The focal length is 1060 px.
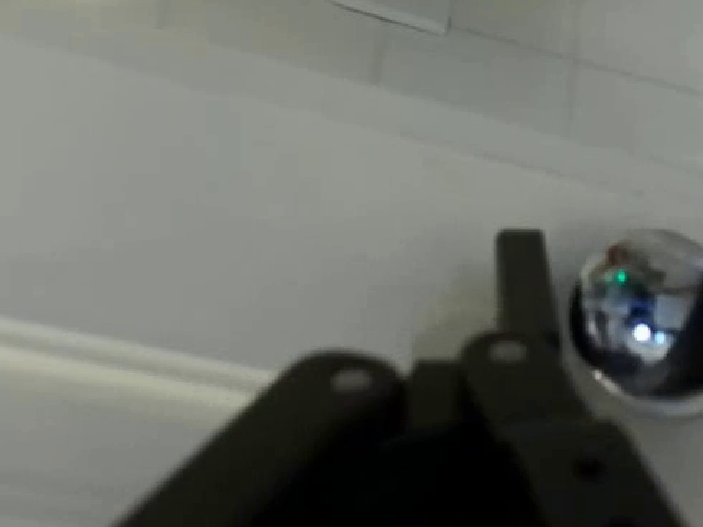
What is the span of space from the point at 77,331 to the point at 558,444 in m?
0.090

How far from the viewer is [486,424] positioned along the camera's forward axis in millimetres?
111

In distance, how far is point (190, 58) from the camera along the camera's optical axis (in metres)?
0.189

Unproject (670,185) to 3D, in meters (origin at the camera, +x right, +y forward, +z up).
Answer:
(0.062, 0.200, 0.015)

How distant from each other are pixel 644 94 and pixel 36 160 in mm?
495

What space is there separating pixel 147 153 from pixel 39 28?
3.0 centimetres

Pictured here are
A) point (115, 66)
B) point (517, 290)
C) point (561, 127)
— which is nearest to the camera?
point (517, 290)

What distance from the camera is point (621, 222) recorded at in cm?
19.2

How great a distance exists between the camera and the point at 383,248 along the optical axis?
182 millimetres

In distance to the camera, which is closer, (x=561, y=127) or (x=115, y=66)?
(x=115, y=66)

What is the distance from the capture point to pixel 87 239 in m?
0.172

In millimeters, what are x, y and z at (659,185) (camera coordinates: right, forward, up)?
(60, 199, 15)

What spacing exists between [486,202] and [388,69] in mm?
400

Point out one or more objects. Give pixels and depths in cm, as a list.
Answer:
- knob (657, 320): 16.6 cm

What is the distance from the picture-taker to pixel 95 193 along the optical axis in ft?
0.574

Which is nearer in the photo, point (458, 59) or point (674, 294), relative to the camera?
point (674, 294)

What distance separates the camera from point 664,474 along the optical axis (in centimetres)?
17.1

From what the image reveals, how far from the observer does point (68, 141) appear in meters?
0.177
